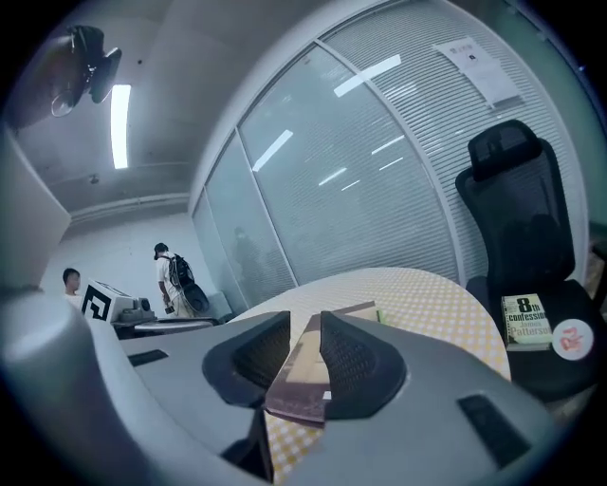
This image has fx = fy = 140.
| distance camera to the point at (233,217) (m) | 1.50 |
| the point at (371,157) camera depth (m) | 0.65 |
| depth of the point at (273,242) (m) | 1.20 |
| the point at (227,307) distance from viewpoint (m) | 2.21 |
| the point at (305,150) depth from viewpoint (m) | 0.85 |
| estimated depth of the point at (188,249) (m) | 2.38 |
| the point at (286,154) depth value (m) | 0.94 |
